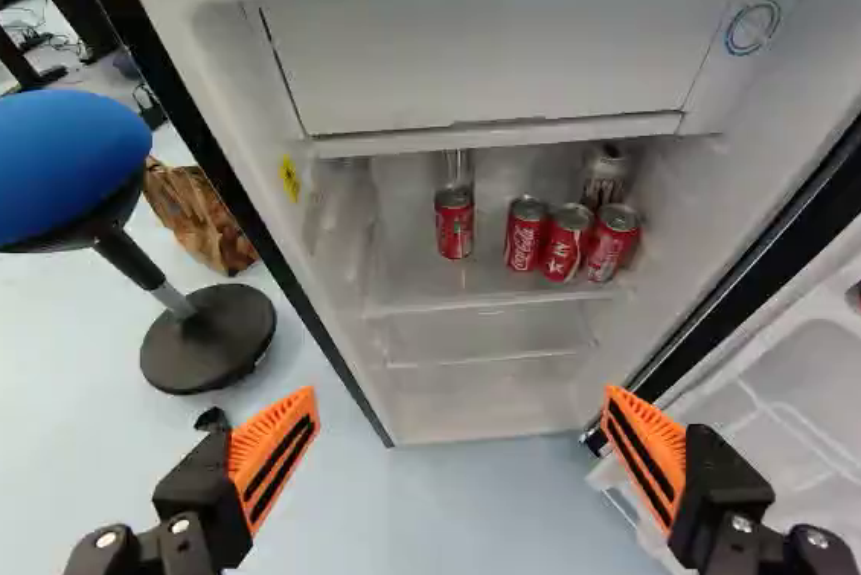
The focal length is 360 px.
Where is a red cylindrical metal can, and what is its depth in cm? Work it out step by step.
Position in the image: (528, 212)
Edges: (521, 271), (528, 196)
Size in pixels = sqrt((528 - 521)**2 + (271 - 196)**2) = 75 px
Actual size ~ 10.5 cm
Depth = focal length * actual size / size in pixels = 360 * 10.5 / 75 = 50.4 cm
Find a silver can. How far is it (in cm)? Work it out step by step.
Position in the image: (610, 162)
Edges: (585, 175), (629, 179)
Size in pixels = sqrt((629 - 585)**2 + (179 - 175)**2) = 44 px
Actual size ~ 5.8 cm
Depth = focal length * actual size / size in pixels = 360 * 5.8 / 44 = 47.5 cm
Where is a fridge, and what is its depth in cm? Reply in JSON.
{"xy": [762, 87], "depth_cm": 29.0}
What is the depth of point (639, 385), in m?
0.569
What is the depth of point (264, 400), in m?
0.853
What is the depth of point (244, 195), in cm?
25.9
